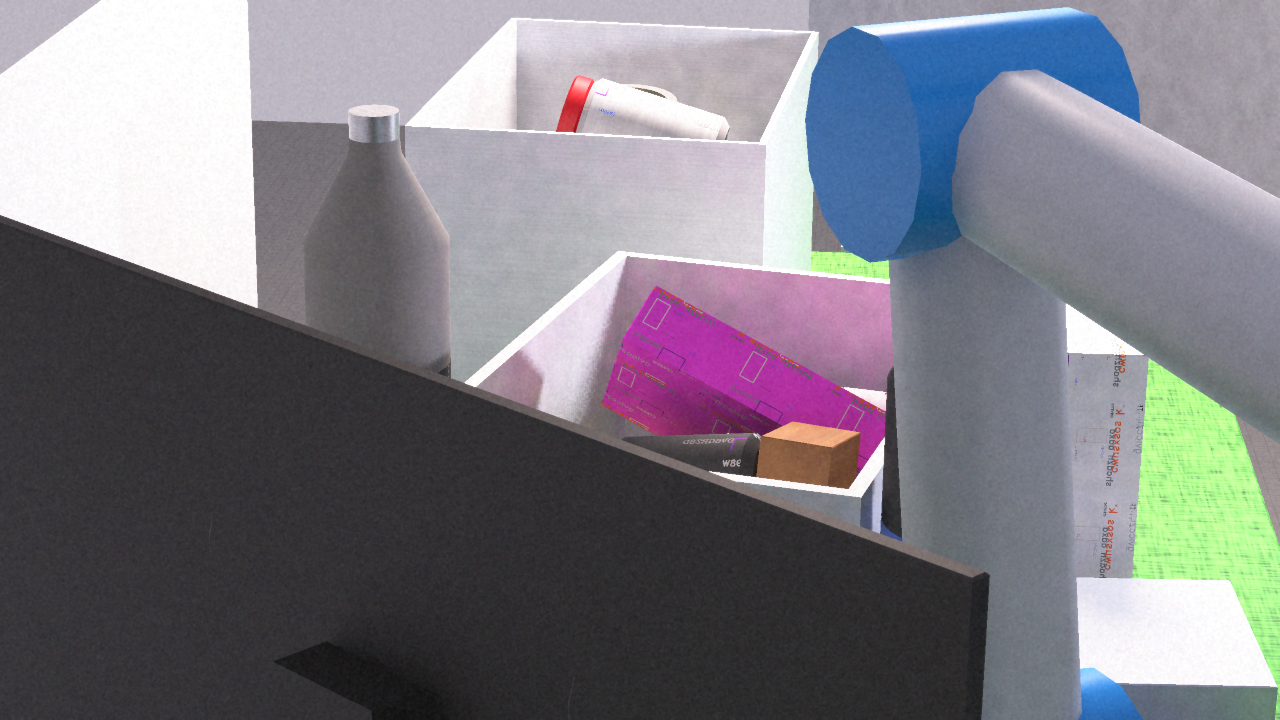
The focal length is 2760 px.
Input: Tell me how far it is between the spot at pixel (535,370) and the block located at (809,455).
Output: 0.23 m
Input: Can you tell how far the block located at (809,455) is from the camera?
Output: 1.54 m
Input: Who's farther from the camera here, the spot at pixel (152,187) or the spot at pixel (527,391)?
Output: The spot at pixel (152,187)
